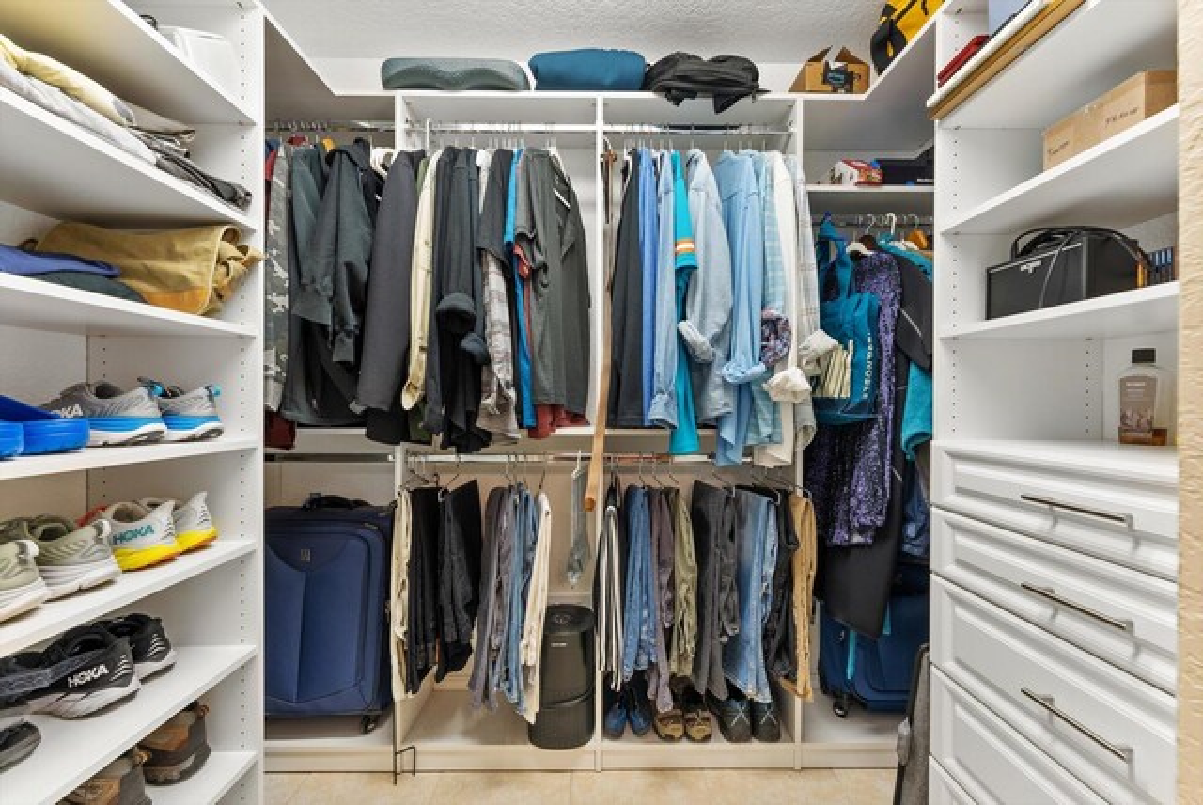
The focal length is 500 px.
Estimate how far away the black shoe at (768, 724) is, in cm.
169.3
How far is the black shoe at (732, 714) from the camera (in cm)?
169.9
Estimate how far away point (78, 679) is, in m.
0.987
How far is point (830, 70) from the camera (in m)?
1.727
